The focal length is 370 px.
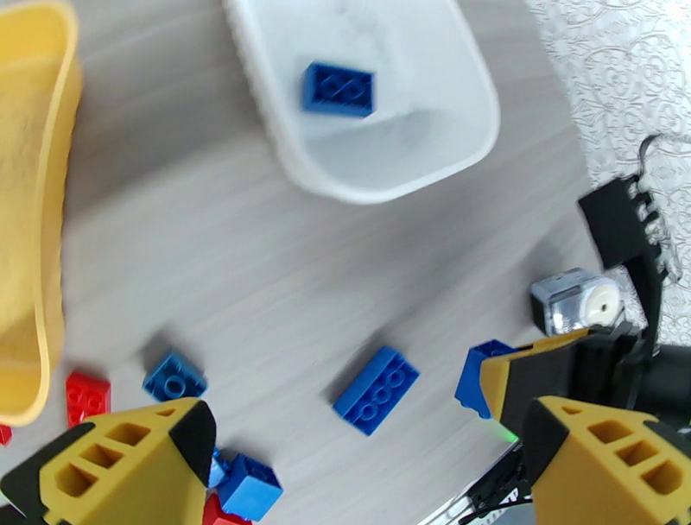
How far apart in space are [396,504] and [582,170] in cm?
47.5

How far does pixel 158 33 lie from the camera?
190mm

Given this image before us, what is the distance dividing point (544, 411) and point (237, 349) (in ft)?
0.644

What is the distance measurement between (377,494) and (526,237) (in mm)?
299

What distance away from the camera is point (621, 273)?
48.1 cm

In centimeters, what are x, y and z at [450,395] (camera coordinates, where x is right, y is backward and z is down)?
(8.7, -31.2, 13.2)

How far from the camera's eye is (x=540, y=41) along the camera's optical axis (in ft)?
1.283

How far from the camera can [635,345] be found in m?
0.127

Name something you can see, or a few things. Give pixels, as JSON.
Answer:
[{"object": "yellow tray", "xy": [34, 217]}]

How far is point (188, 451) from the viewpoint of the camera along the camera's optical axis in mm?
76

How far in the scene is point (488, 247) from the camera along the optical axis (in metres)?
0.328

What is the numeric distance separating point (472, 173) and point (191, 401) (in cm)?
30.1

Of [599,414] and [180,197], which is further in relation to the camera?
[180,197]

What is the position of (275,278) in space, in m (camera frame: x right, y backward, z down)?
(-0.054, -0.238, 0.016)

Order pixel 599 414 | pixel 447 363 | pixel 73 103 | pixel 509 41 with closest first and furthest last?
1. pixel 599 414
2. pixel 73 103
3. pixel 447 363
4. pixel 509 41

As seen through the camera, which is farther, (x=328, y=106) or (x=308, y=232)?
(x=308, y=232)

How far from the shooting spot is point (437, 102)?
273 mm

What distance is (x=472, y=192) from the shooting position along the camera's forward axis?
1.042ft
